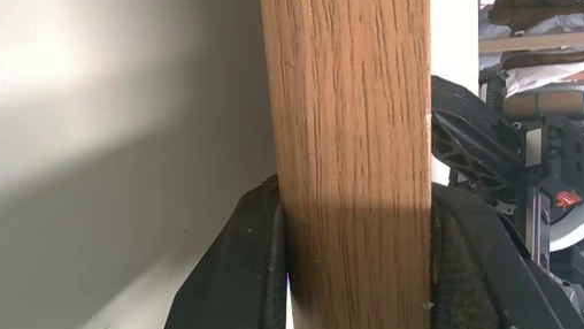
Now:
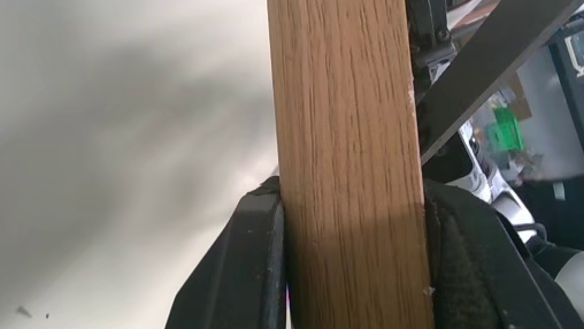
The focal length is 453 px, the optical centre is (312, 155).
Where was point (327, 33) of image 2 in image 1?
moved
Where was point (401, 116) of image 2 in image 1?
moved
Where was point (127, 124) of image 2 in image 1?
hidden
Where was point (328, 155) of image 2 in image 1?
moved
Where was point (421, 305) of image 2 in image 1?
on the gripper
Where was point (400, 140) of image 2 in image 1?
moved
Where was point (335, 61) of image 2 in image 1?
moved
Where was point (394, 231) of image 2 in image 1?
moved
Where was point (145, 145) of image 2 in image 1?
hidden
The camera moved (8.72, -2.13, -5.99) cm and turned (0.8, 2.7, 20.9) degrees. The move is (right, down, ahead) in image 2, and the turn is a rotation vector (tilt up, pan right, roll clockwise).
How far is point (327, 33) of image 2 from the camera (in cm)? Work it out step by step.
Match in image 1: it moved, so can't triangulate
Estimated depth ≈ 8.7 cm
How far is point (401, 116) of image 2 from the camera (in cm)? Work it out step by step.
Match in image 1: it moved, so can't triangulate
Estimated depth ≈ 8.4 cm
